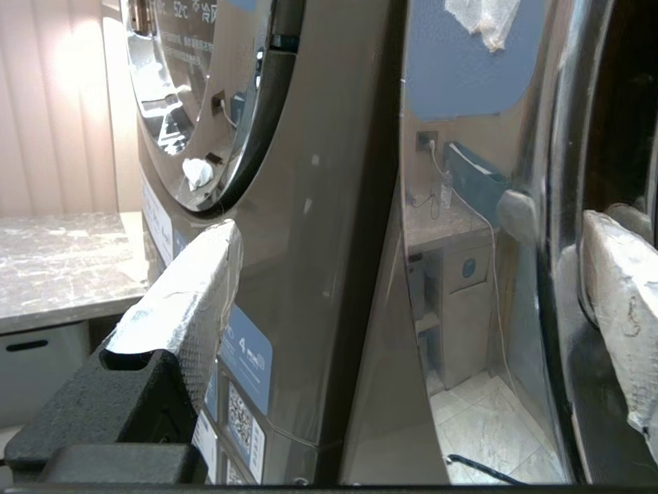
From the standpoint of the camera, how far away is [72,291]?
106.0 cm

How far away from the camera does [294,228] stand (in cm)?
35.3

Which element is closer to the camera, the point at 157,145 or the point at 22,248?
the point at 157,145

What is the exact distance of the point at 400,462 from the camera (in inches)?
9.94

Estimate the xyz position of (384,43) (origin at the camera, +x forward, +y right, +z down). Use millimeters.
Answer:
(280, 35, -129)

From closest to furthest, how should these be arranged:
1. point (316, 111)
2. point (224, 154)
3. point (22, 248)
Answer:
point (316, 111), point (224, 154), point (22, 248)

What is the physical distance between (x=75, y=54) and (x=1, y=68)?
0.168m

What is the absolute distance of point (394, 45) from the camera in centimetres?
27.9

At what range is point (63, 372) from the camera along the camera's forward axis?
119.2cm

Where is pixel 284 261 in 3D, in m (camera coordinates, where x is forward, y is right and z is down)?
(0.371, -0.036, 0.012)

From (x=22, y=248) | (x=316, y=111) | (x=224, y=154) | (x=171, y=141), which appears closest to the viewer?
(x=316, y=111)

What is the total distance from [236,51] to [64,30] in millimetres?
1127

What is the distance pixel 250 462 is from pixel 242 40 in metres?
0.443

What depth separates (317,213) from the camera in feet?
1.106

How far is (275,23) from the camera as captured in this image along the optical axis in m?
0.325

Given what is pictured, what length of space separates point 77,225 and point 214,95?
1.141 meters

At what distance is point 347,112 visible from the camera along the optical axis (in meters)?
0.301

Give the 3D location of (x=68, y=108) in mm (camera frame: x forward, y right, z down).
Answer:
(1301, -720, -386)

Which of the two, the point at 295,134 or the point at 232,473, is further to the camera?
the point at 232,473

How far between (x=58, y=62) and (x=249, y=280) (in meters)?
1.157

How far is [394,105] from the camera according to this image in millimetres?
282

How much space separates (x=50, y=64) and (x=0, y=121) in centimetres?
19.5

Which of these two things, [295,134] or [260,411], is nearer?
[295,134]
